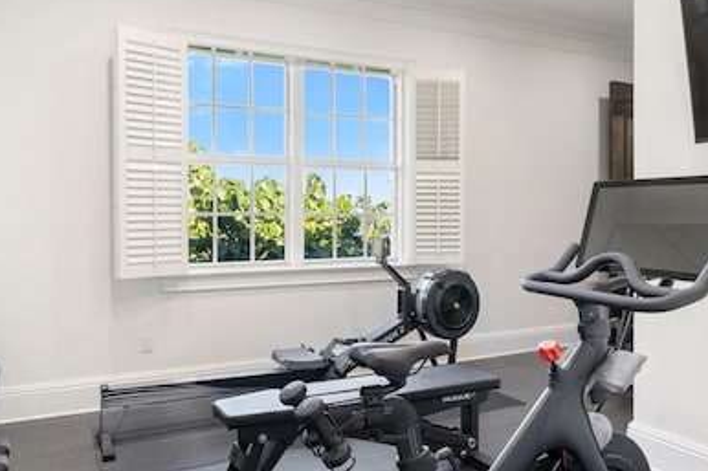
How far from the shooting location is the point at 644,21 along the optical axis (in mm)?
3035

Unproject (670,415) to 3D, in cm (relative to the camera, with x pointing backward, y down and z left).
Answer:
(-298, 90, -157)

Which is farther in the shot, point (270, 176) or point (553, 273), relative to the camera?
point (270, 176)

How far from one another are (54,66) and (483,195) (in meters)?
3.73

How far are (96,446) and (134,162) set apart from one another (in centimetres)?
175

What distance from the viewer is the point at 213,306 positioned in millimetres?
3895

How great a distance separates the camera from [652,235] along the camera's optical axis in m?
2.20

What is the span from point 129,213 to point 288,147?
142 centimetres

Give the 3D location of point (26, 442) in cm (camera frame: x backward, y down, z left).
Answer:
(-291, 120, 189)

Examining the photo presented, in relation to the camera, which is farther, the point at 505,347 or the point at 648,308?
the point at 505,347

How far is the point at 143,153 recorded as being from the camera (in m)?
3.43

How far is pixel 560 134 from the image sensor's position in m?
5.61

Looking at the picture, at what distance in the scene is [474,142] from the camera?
509cm

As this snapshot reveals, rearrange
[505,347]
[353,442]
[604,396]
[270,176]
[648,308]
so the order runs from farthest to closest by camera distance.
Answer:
1. [505,347]
2. [270,176]
3. [353,442]
4. [604,396]
5. [648,308]

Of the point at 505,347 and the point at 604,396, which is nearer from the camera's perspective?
the point at 604,396

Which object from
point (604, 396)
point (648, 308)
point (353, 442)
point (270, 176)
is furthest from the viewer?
point (270, 176)

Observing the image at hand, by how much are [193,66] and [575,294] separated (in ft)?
10.6

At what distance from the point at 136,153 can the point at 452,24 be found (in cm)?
310

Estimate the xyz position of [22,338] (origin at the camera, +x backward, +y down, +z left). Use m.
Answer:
(-3.22, 0.66, 2.13)

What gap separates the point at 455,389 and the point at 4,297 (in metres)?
2.77

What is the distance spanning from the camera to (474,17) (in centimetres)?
505

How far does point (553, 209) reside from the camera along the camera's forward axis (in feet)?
18.4

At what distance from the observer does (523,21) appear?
5.29 metres
